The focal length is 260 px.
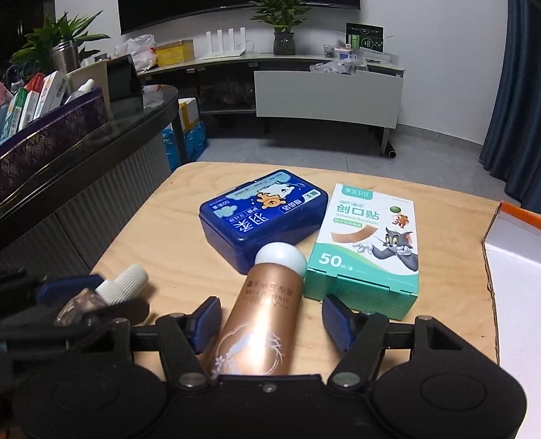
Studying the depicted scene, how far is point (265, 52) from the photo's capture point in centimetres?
111.7

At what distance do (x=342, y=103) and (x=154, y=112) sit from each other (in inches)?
31.00

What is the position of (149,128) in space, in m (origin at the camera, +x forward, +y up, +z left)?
(0.304, 0.121, 0.157)

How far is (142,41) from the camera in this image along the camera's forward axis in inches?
38.99

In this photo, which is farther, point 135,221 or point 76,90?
point 76,90

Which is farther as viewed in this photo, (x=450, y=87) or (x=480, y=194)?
(x=450, y=87)

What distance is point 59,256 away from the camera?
0.860ft

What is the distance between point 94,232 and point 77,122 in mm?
153

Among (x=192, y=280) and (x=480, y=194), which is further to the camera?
(x=480, y=194)

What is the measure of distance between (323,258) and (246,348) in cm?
6.4

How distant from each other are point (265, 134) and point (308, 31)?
602mm

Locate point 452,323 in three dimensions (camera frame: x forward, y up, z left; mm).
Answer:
(130, -65, -119)

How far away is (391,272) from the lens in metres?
0.131

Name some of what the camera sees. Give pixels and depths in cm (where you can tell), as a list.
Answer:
- green plaster box (366, 246): 14.7 cm
- blue case (263, 211): 17.2 cm
- purple bin (45, 134)
- bronze bottle (263, 311): 12.0 cm

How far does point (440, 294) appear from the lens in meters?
0.148

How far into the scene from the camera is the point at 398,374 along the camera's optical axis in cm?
5.0

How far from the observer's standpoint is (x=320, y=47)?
1.113 meters

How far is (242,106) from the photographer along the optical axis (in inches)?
43.73
